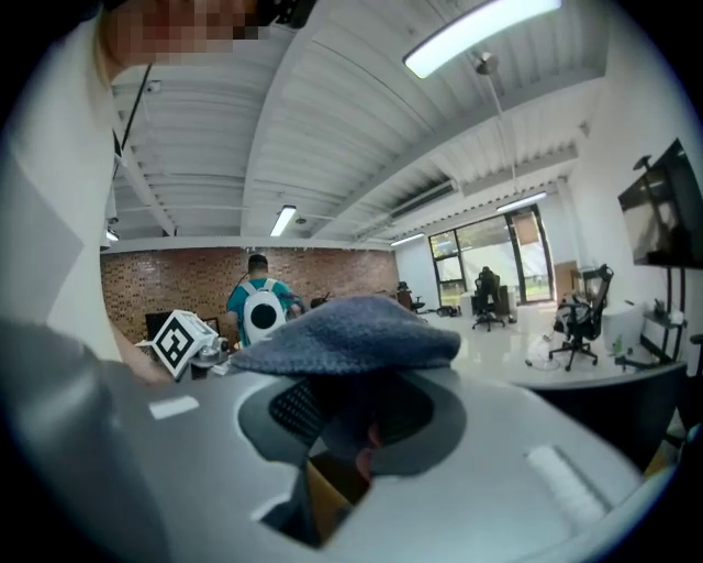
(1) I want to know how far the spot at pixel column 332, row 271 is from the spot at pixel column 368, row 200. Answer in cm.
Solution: 217.4 centimeters.
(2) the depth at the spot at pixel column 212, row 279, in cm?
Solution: 268.4 centimeters.
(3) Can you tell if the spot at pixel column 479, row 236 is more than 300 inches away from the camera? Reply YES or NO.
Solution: NO.
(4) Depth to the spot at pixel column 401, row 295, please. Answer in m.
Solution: 3.048 meters.
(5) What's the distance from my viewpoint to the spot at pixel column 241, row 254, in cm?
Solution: 307.6 centimeters.
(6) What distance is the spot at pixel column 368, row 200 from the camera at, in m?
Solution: 3.041 meters.
